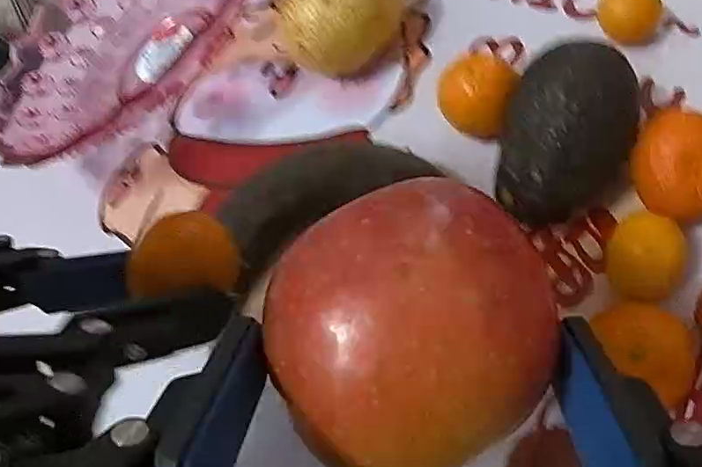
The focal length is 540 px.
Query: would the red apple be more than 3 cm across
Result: Yes
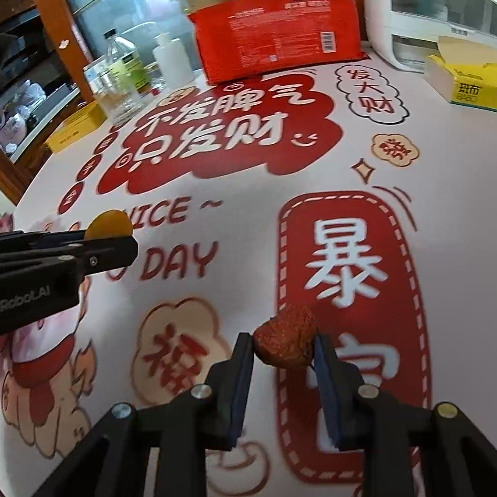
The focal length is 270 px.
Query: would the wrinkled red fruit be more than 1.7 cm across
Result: Yes
